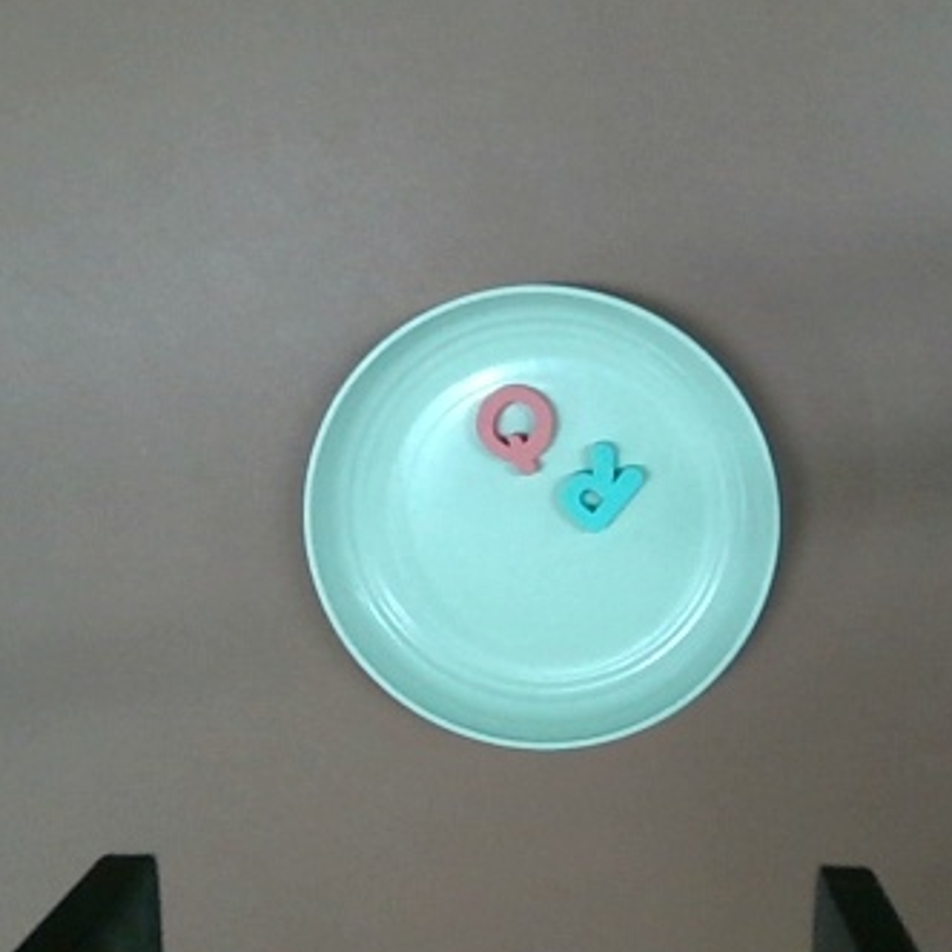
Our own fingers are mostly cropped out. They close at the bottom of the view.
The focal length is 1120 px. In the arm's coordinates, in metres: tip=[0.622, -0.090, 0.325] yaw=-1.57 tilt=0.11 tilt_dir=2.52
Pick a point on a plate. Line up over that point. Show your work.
Plate: at (540, 503)
Going straight down, the gripper lands at: (582, 514)
Gap right in the image ≈ -0.018 m
Gap up in the image ≈ 0.004 m
Image right, in the arm's axes = (cos(yaw), sin(yaw)) = (cos(-1.57), sin(-1.57)) = (0.001, -1.000)
Image up, in the arm's axes = (-sin(yaw), cos(yaw)) = (1.000, 0.001)
Move = gap right × image right + gap up × image up = -0.018 × (0.001, -1.000) + 0.004 × (1.000, 0.001) = (0.004, 0.018) m
Goal = tip + move = (0.622, -0.090) + (0.004, 0.018) = (0.626, -0.072) m
Length of the move = √(0.004² + 0.018²) = 0.018 m
Lined up already (within 0.02 m)? 0.018 < 0.02, so yes
